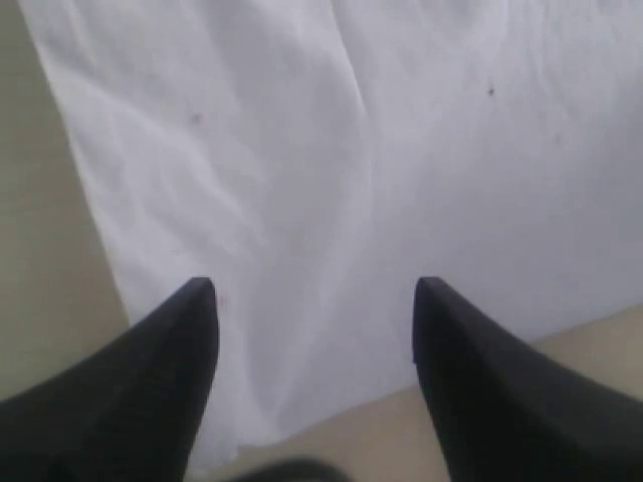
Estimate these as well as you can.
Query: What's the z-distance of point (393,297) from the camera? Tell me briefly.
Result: Roughly 0.21 m from the viewpoint.
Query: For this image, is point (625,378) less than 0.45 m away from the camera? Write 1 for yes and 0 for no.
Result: 1
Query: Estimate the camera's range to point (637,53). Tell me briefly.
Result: Depth: 0.24 m.
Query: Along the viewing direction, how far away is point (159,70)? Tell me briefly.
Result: Maybe 0.18 m.
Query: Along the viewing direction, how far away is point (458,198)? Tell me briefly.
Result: Maybe 0.21 m.
